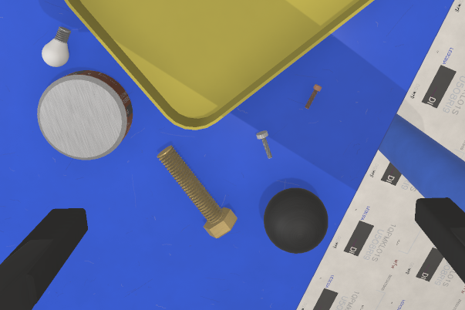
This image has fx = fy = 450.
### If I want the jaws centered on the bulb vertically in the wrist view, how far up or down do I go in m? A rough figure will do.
0.02 m up

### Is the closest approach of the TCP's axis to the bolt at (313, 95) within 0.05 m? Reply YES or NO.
NO

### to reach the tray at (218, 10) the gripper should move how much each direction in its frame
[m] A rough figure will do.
0.03 m to the left, 0.06 m up, 0.33 m forward

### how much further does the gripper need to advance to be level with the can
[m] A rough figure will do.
0.29 m

